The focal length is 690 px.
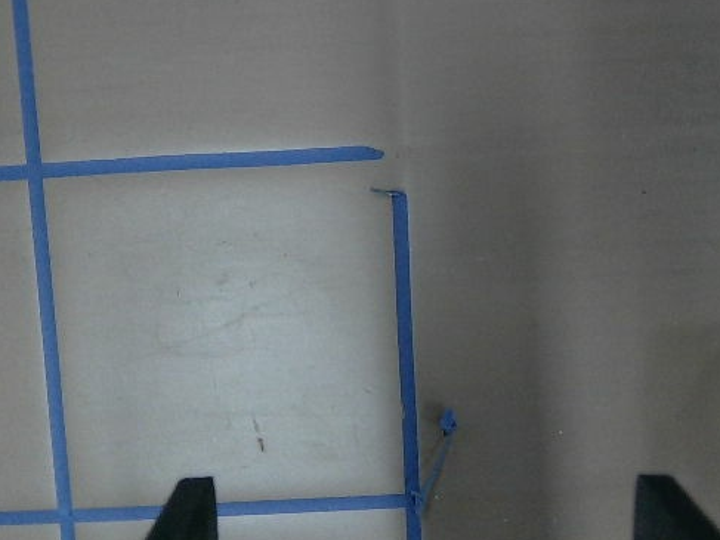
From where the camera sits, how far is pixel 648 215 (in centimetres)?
44.7

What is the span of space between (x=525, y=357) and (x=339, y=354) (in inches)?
4.93

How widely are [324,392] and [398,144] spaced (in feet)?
0.571

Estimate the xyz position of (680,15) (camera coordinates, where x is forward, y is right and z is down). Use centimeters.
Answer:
(43.0, 20.7, -16.4)

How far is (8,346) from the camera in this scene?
1.549 ft

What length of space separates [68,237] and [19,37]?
13.3cm

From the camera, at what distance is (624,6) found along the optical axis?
1.414ft

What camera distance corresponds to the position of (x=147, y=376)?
47.2 centimetres

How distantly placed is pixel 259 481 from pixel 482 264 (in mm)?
213

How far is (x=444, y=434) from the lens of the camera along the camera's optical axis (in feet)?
1.539

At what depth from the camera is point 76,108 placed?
1.481ft

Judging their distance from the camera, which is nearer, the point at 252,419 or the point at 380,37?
the point at 380,37

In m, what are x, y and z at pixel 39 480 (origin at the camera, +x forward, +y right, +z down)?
(0.483, -0.221, 0.144)

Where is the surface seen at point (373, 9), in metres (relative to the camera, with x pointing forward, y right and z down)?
(0.437, 0.009, -0.168)

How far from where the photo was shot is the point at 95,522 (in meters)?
0.485

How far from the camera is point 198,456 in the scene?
18.78 inches

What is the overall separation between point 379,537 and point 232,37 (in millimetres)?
351

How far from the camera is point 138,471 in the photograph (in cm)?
48.0

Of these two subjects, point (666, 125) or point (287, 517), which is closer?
point (666, 125)

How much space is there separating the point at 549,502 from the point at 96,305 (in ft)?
1.098
